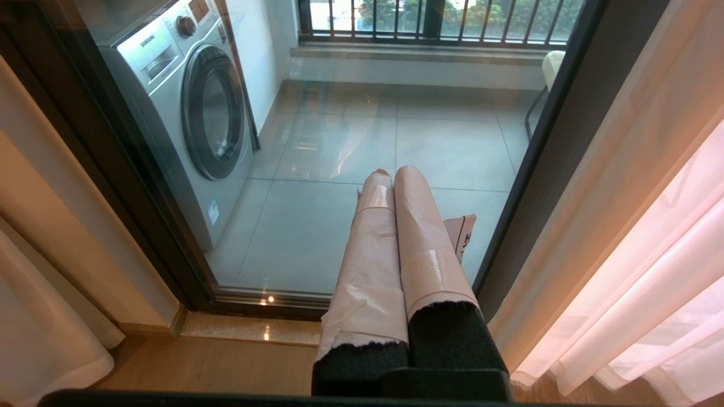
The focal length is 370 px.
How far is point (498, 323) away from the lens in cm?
130.6

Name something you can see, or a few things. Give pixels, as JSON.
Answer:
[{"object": "washing machine", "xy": [193, 113]}]
